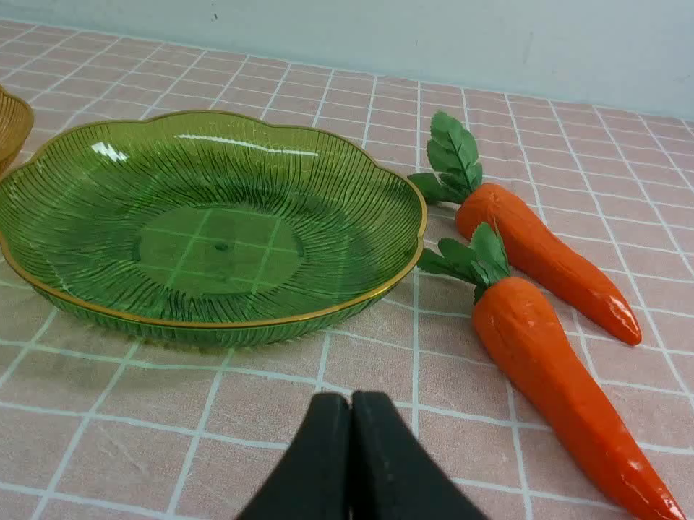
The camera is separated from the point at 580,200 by 54.1 cm.
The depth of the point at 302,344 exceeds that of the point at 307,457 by 25.8 cm.
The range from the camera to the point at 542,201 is 53.1 cm.
